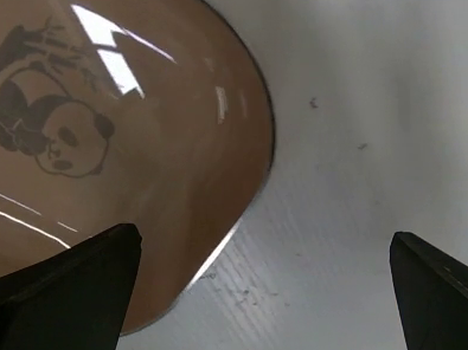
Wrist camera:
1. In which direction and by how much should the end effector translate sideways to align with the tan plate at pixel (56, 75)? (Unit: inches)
left 2.9 inches
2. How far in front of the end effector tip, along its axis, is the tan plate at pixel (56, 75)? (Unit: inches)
2.0 inches
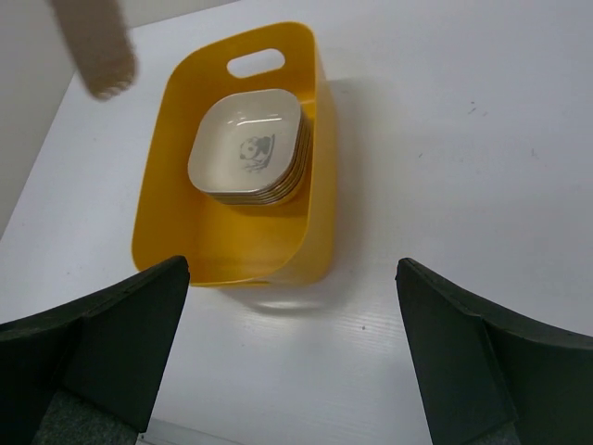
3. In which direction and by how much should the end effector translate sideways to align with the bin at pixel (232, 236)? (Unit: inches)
left 3.6 inches
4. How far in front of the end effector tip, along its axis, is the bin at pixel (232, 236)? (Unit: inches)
8.3 inches
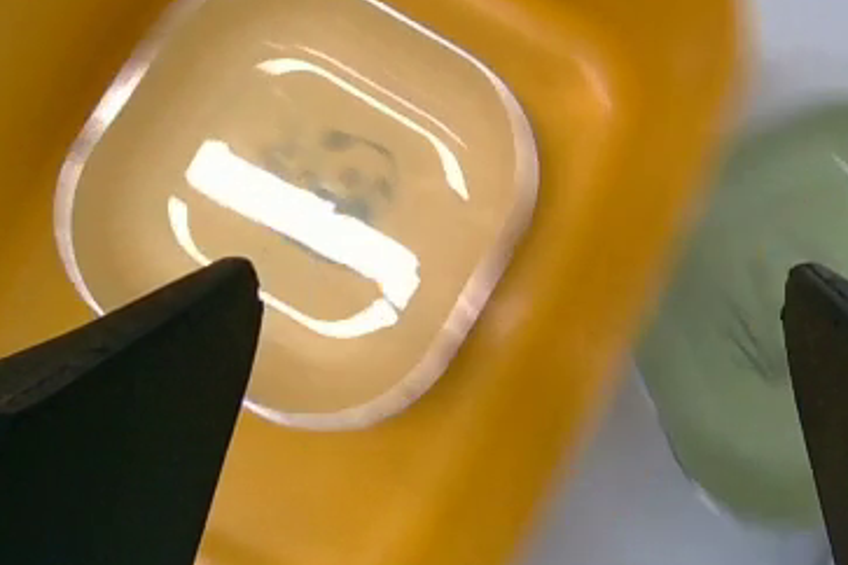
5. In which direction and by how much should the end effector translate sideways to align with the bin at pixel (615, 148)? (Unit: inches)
right 1.1 inches
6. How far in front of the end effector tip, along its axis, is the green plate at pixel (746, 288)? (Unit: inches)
4.5 inches
